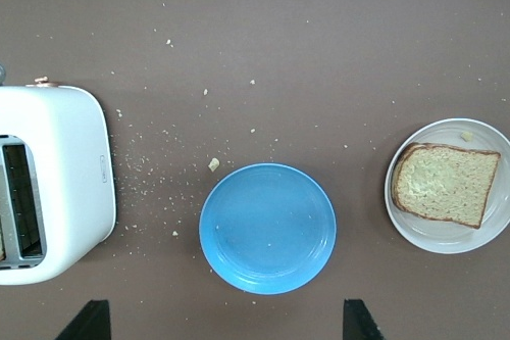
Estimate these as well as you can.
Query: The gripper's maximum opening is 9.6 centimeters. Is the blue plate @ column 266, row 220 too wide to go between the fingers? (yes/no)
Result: yes
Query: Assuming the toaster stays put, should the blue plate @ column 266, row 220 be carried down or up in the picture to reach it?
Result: up
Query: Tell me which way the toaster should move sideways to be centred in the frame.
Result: right
